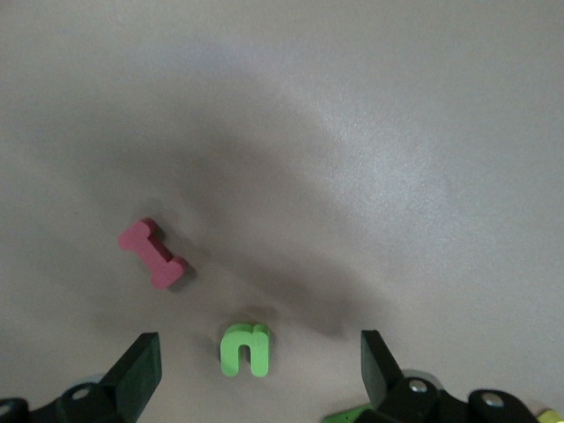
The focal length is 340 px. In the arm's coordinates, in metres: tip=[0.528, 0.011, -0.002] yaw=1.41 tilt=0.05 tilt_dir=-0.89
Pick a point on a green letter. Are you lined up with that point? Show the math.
Green letter: at (256, 337)
Where the gripper would land: (261, 337)
Offset right in the picture ≈ -0.002 m
Offset up in the picture ≈ 0.001 m
Picture right, in the arm's axes = (cos(yaw), sin(yaw)) = (cos(1.41), sin(1.41)) = (0.160, 0.987)
Picture up, in the arm's axes = (-sin(yaw), cos(yaw)) = (-0.987, 0.160)
Move = offset right × picture right + offset up × picture up = -0.002 × (0.160, 0.987) + 0.001 × (-0.987, 0.160) = (-0.001, -0.002) m
New position = tip + move = (0.528, 0.011) + (-0.001, -0.002) = (0.527, 0.009) m
Distance to move = √((-0.001)² + (-0.002)²) = 0.002 m
Lined up (within 0.02 m)? 0.002 < 0.02, so yes
